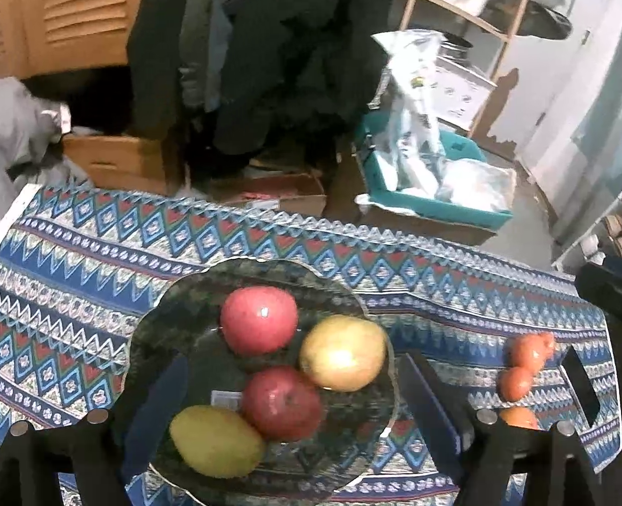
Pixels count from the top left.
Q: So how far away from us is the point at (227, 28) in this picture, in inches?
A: 15
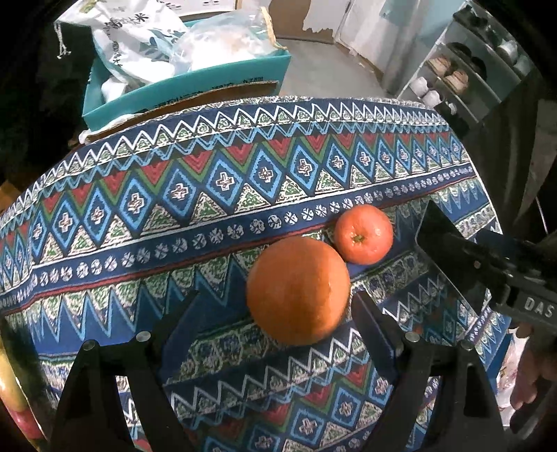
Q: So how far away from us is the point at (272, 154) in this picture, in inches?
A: 7
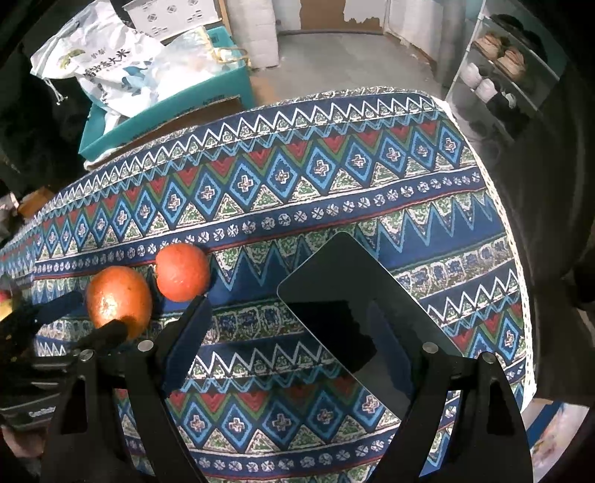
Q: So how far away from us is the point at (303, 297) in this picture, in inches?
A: 7
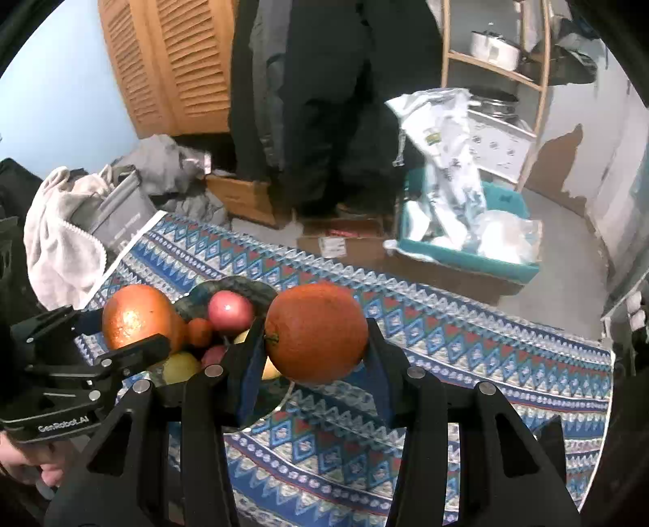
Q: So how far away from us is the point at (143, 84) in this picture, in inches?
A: 25
